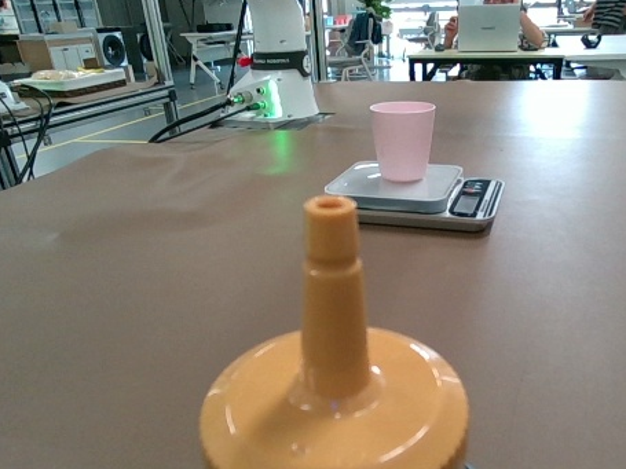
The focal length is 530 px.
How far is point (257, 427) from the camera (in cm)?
9.4
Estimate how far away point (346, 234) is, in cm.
9.1
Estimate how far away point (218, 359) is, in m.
0.385
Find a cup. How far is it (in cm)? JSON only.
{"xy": [402, 123], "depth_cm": 58.9}
